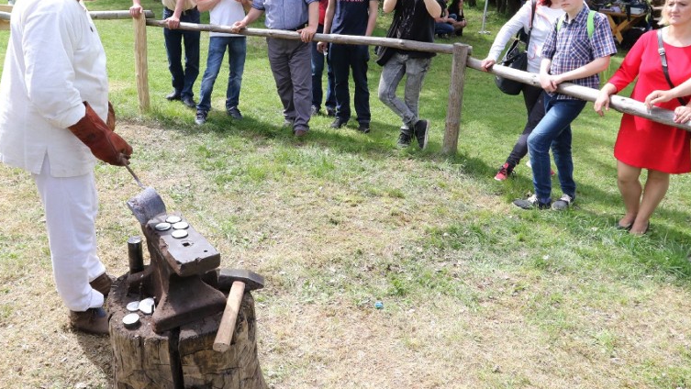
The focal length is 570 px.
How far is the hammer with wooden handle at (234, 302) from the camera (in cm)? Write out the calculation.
Edge pixels: (228, 268), (224, 352)
True size ≈ 33.0 cm
Size in the image = √((228 − 224)² + (352 − 268)²) = 84 px
Distance = focal length × true size ÷ size in the image = 570 × 33.0 ÷ 84 = 223.9 cm
